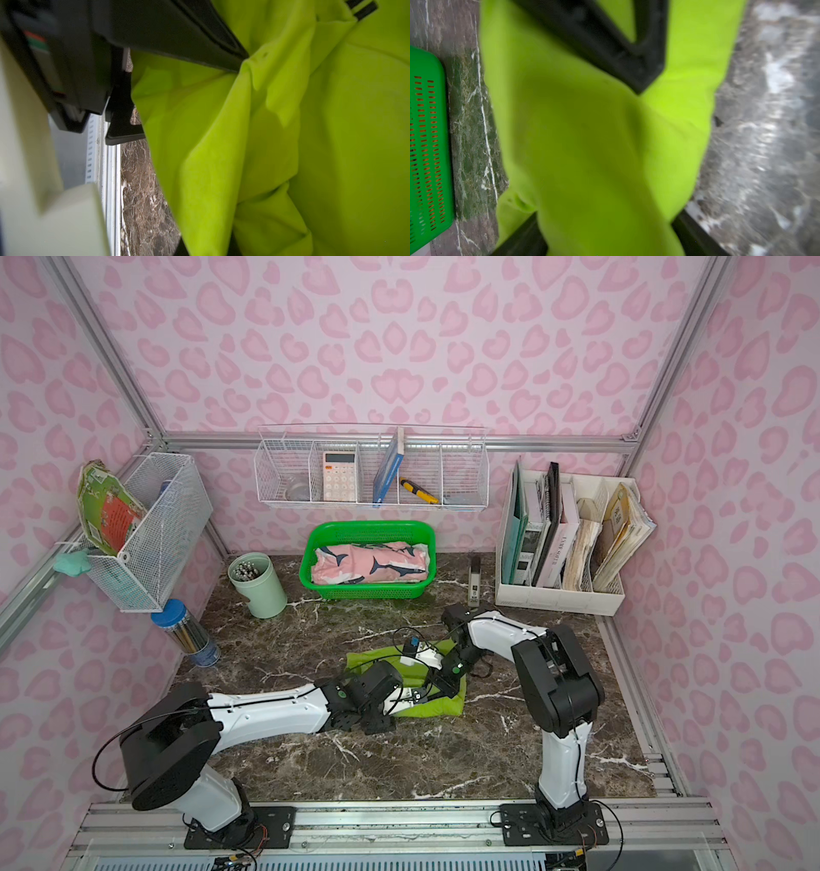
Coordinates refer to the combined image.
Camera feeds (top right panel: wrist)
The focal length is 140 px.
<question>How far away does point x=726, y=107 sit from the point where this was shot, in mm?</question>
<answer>About 84 millimetres.</answer>
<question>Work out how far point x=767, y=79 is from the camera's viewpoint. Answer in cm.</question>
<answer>About 7.6 centimetres.</answer>
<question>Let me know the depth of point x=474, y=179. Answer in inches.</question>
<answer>About 8.9 inches.</answer>
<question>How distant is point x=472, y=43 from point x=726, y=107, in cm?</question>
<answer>About 28.3 centimetres.</answer>
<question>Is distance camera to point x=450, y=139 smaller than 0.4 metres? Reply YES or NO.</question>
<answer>YES.</answer>
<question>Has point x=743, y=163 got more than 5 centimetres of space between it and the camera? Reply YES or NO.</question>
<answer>YES.</answer>
